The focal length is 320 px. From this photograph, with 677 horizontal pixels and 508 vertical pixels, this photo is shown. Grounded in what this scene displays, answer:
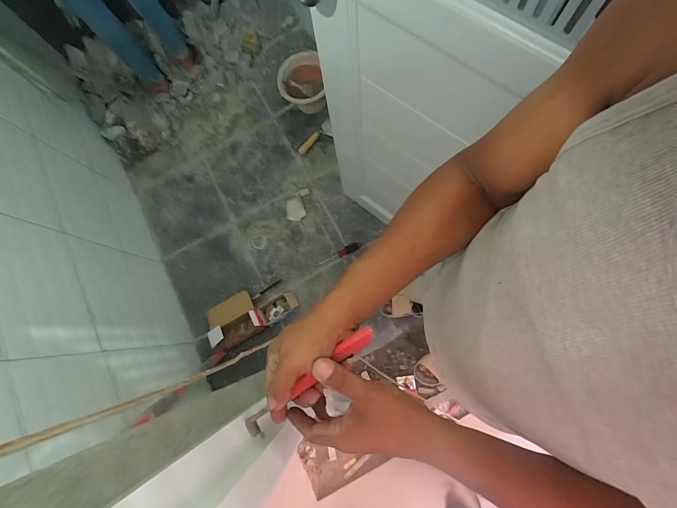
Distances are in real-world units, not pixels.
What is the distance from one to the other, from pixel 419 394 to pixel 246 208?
1068mm

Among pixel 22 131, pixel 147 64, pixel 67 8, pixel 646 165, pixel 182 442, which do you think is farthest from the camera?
pixel 147 64

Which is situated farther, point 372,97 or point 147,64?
point 147,64

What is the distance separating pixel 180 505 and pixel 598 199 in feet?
1.070

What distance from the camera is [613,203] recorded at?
0.584 ft

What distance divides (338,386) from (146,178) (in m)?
1.565

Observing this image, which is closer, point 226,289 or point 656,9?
point 656,9

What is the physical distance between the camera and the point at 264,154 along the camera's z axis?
143.8 cm

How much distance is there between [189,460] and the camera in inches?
9.35

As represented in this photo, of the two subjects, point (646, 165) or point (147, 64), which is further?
point (147, 64)

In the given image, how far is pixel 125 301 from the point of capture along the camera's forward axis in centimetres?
108.3

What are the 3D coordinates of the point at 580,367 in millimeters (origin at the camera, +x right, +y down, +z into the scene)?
(157, 74, 206)

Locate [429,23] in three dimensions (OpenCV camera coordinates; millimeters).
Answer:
(130, -328, 452)

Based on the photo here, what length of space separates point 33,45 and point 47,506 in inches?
75.49

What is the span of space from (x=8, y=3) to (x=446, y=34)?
183.6 cm

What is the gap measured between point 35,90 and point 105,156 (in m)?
0.309

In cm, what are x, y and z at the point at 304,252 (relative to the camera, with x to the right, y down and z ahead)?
(-15.0, -0.4, 139.4)

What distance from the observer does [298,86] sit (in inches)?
56.62

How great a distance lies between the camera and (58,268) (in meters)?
0.893

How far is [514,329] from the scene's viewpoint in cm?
26.9

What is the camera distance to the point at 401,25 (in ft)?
1.570

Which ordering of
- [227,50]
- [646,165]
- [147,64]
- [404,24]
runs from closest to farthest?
[646,165], [404,24], [147,64], [227,50]

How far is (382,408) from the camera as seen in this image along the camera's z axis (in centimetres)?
29.1
